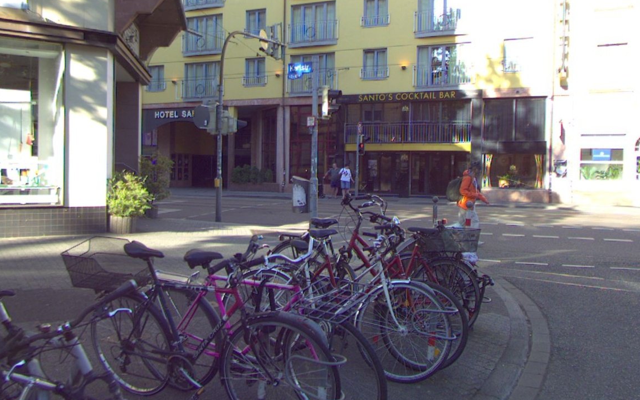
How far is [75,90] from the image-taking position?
9155 mm

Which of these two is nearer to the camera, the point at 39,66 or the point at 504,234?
the point at 39,66

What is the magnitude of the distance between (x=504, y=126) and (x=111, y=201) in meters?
22.8

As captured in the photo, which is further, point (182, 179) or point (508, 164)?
point (182, 179)

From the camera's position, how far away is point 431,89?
28389 mm

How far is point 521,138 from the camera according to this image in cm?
2746

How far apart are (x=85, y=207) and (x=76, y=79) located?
7.04 feet

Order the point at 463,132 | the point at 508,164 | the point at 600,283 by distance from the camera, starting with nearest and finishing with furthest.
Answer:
the point at 600,283 → the point at 463,132 → the point at 508,164

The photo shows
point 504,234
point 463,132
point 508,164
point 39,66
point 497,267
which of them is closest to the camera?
point 497,267

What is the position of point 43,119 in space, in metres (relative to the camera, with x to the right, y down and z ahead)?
(-5.13, -1.43, 9.77)

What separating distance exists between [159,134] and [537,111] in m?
23.6

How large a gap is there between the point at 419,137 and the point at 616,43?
9477mm

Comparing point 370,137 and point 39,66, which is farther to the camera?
point 370,137

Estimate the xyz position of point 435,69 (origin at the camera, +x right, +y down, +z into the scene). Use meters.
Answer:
(5.69, -6.28, 28.14)

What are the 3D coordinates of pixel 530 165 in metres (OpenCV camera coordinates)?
(11.25, -1.81, 31.03)

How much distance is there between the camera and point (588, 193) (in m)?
26.7

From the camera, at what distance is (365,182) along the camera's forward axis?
3361 cm

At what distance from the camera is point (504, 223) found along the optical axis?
14717 mm

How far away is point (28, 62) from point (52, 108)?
247 cm

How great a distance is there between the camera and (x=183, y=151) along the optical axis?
38836mm

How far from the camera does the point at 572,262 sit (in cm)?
943

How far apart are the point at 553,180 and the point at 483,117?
4.30m

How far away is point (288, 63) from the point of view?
1093cm
